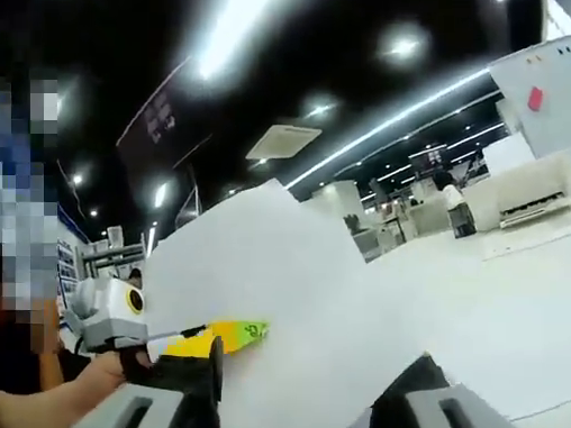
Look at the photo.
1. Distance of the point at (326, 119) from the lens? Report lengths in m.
about 3.44 m
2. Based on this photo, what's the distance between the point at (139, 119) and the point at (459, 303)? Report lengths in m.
about 1.11 m
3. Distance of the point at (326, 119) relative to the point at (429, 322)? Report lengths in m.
about 3.63 m
